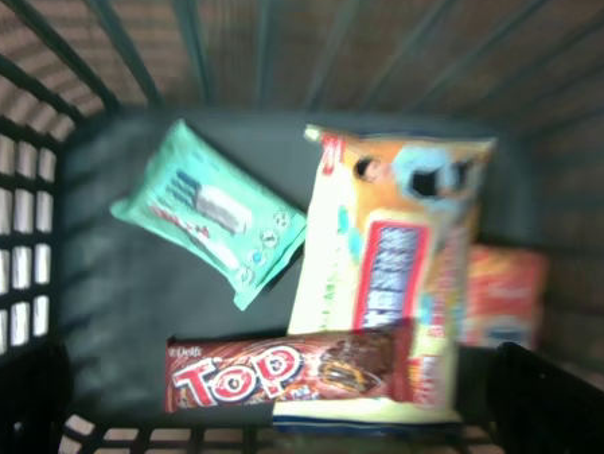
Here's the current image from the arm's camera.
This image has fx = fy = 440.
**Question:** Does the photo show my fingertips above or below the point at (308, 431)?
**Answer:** In the photo, the fingertips are above the point at (308, 431).

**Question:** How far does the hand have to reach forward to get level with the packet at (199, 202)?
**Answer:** Roughly 0.197 m.

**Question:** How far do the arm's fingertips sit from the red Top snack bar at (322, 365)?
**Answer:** It measures 0.212 m.

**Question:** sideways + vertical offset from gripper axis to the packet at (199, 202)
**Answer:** Shift 0.051 m left and 0.052 m down.

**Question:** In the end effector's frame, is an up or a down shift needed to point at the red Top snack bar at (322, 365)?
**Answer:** The gripper should go down.

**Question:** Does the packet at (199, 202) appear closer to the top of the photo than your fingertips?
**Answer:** Yes.

